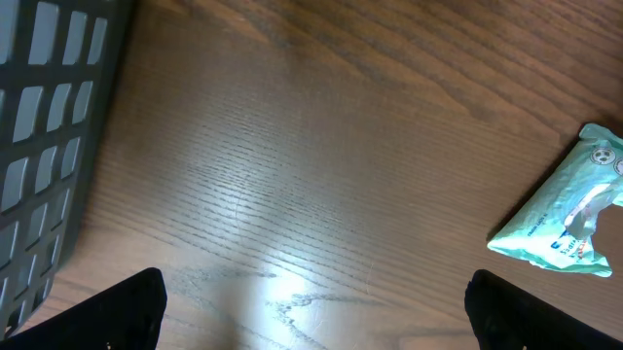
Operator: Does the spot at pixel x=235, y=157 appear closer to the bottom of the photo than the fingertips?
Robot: Nope.
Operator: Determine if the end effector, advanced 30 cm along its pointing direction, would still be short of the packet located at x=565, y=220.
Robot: Nope.
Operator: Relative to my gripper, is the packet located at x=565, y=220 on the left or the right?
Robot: right
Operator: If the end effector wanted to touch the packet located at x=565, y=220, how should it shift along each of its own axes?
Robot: Right: 19.0 cm, down: 6.2 cm, forward: 12.7 cm.
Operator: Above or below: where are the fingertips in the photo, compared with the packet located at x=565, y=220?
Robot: Below.
